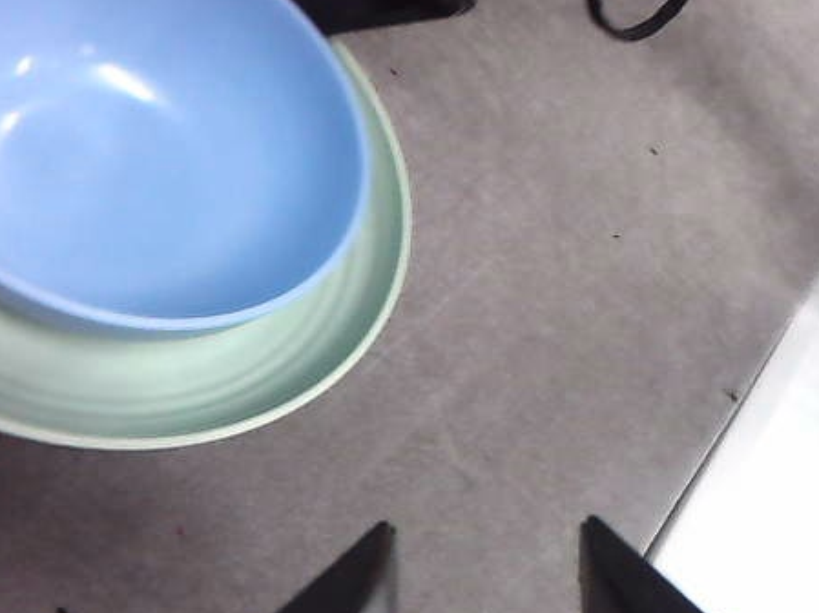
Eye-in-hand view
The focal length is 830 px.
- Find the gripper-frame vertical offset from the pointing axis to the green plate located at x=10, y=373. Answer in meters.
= 0.025 down
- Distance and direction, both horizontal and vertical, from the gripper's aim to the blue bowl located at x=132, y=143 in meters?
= 0.129 to the left and 0.035 up
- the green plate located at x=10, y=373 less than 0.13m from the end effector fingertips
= no
